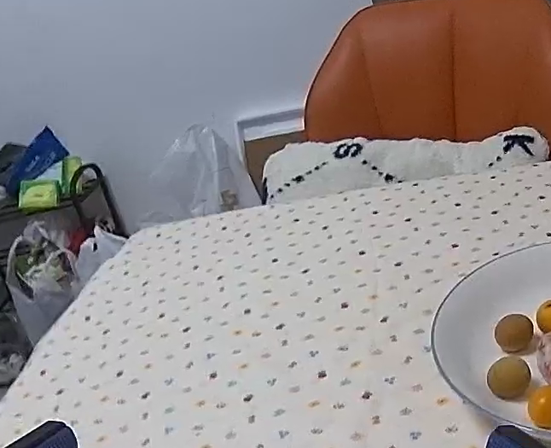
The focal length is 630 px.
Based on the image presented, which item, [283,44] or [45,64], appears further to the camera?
[45,64]

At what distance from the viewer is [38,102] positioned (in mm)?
2094

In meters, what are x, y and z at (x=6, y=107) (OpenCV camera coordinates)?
(-0.959, -0.428, 2.118)

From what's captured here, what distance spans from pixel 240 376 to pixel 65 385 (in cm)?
16.7

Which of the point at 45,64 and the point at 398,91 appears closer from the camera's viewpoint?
the point at 398,91

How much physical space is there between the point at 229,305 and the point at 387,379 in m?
0.19

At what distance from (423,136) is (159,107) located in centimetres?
120.1

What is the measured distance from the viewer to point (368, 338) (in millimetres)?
482

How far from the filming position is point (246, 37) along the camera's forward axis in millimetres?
1901

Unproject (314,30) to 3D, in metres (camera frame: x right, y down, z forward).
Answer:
(0.116, -0.585, 1.860)

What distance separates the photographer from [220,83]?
1.98 m

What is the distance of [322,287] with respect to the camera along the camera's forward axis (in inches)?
22.38

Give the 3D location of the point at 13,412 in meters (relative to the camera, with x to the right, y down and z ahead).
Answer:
(-0.229, 0.160, 0.504)

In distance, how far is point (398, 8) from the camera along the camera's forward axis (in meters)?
1.04

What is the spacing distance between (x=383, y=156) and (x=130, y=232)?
1464 millimetres

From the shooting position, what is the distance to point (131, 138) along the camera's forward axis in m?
2.11

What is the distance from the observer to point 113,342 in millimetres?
572

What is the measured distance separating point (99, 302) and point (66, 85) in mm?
1595

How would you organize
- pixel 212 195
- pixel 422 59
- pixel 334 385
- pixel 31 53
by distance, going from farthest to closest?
pixel 31 53
pixel 212 195
pixel 422 59
pixel 334 385

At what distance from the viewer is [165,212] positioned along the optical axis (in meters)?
2.08

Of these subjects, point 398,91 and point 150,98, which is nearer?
point 398,91

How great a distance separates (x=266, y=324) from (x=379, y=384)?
0.14 m

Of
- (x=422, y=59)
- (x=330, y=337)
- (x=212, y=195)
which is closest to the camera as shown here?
(x=330, y=337)
